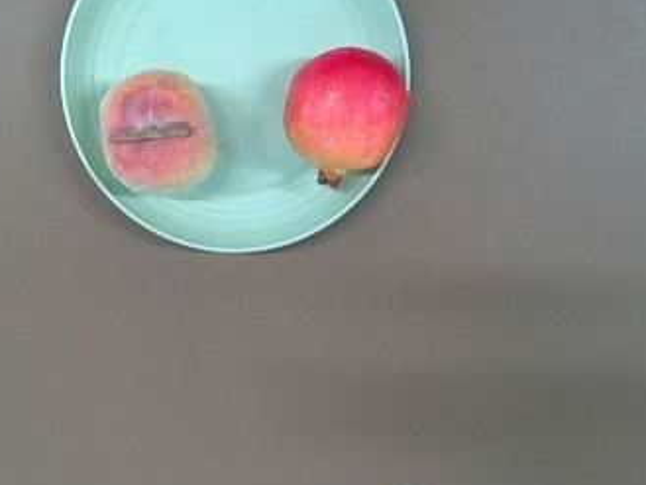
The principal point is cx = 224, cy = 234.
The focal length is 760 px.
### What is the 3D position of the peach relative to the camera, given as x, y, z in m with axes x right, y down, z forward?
(-0.038, -0.058, 0.440)

